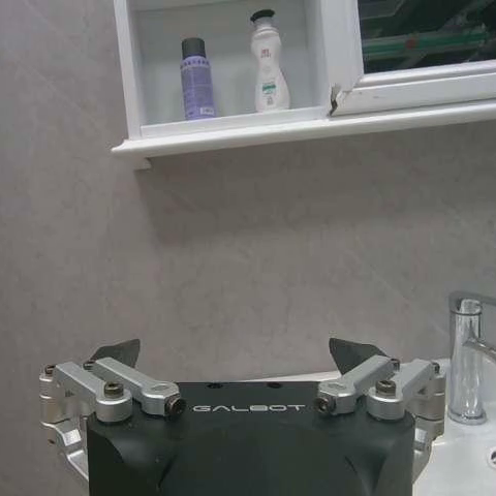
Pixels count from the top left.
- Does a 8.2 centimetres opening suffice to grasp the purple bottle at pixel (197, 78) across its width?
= Yes.
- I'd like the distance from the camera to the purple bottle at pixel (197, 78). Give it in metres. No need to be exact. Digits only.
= 0.57
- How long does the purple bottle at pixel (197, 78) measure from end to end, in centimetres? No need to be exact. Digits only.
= 11
